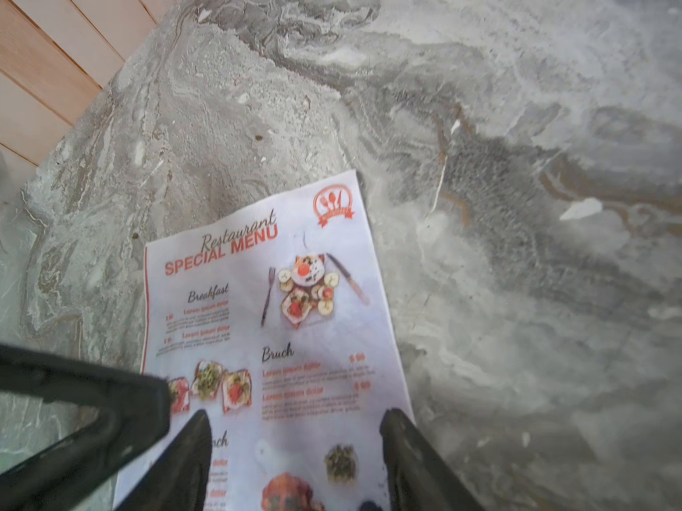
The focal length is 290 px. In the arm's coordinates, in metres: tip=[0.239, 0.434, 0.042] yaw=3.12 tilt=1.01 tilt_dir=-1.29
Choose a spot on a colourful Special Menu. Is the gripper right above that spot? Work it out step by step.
Colourful Special Menu: at (272, 344)
Spot straight below the gripper: (330, 426)
Offset right in the picture: about -0.027 m
Offset up in the picture: about 0.032 m
Picture right, in the arm's axes = (cos(yaw), sin(yaw)) = (cos(3.12), sin(3.12)) = (-1.000, 0.022)
Picture up, in the arm's axes = (-sin(yaw), cos(yaw)) = (-0.022, -1.000)
Move = offset right * picture right + offset up * picture up = -0.027 * (-1.000, 0.022) + 0.032 * (-0.022, -1.000) = (0.026, -0.033) m
Target = tip + move = (0.239, 0.434) + (0.026, -0.033) = (0.265, 0.401) m
Length of the move = sqrt(0.026^2 + (-0.033)^2) = 0.042 m
Lined up (within 0.02 m)? 0.042 >= 0.02, so no
